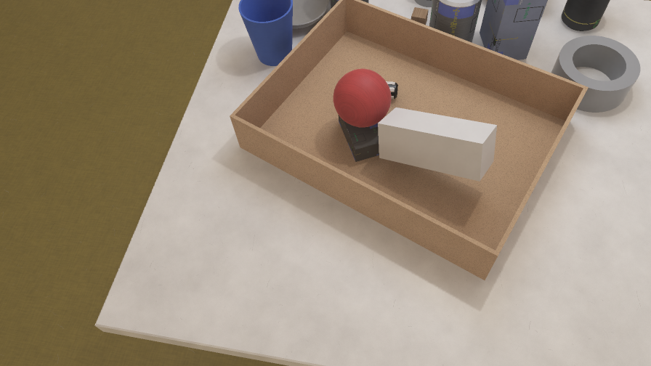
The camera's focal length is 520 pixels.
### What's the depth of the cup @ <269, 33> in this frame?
80.9 centimetres.

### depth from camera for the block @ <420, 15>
89.0 centimetres.

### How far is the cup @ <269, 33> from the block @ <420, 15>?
26.8 centimetres.

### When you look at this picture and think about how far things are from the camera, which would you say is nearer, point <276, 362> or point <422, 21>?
Point <276, 362>.

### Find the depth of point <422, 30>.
80.9 centimetres.

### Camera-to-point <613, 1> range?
91.6 centimetres.

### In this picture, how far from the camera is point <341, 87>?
70.5 centimetres.

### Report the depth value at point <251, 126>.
71.8 centimetres.

